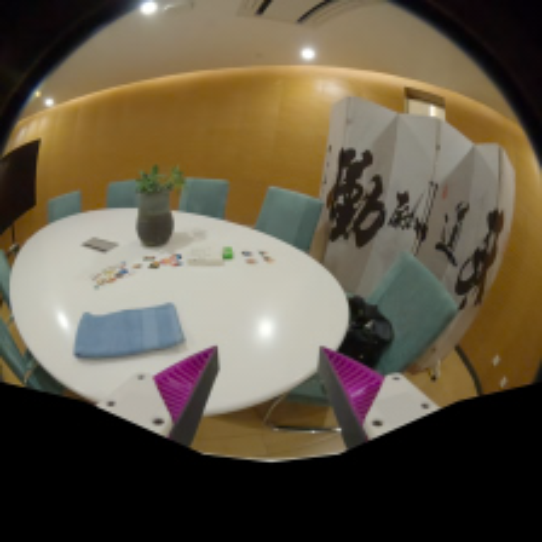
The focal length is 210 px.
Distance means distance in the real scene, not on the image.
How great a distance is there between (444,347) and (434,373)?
405 mm

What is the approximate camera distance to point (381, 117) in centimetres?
111.0

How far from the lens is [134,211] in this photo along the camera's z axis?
56.66 inches

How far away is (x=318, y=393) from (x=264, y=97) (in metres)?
3.212

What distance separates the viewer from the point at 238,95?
2166 mm

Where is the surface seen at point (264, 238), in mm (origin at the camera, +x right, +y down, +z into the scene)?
(-37, -183, 1203)

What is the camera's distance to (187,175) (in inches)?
108.89

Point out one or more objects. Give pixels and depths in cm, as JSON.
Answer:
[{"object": "blue towel", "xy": [129, 330], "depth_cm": 47.2}, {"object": "dark bin", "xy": [366, 327], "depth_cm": 76.9}, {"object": "potted plant", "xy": [158, 209], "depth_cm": 86.2}, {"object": "round white table", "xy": [231, 303], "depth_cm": 67.7}, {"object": "card", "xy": [100, 243], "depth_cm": 89.4}]

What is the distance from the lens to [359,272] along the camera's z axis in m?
1.799

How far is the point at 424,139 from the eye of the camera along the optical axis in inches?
36.13

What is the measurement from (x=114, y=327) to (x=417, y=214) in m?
1.715

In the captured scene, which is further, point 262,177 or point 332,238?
point 262,177

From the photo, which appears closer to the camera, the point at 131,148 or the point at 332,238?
the point at 332,238

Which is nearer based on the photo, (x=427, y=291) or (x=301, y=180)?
(x=427, y=291)

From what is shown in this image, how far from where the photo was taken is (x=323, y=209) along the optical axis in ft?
5.646

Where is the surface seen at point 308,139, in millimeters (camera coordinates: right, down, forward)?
(497, -1757, 2416)

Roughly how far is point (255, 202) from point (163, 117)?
6.798ft

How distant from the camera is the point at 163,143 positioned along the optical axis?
2.470 meters
